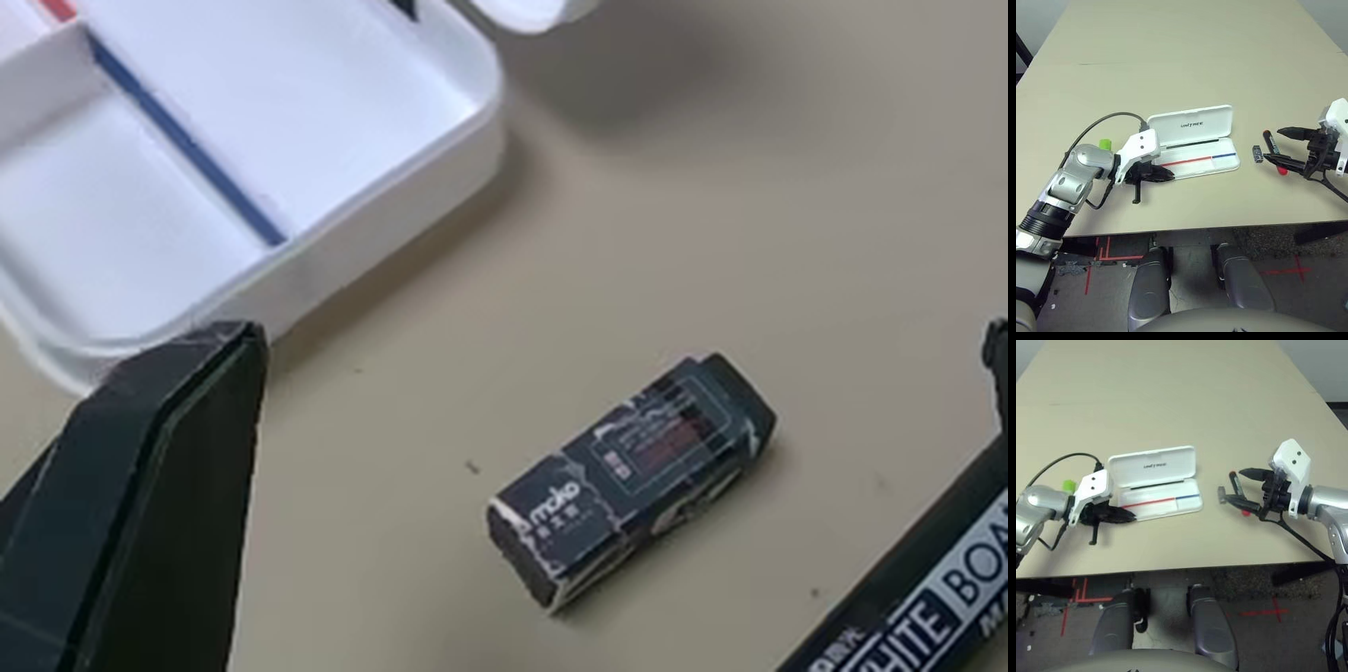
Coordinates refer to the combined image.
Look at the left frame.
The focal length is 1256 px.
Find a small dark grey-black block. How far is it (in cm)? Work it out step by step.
Location: (627, 475)
Opposite edges: (512, 563), (753, 391)
Apparent span = sqrt((753 - 512)**2 + (563 - 391)**2) = 296 px
Real span ~ 4.3 cm
Distance from the camera = focal length * real span / apparent span = 1256 * 4.3 / 296 = 18.2 cm
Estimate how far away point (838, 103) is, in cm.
22.6
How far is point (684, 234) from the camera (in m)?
0.21
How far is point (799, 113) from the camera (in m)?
0.23
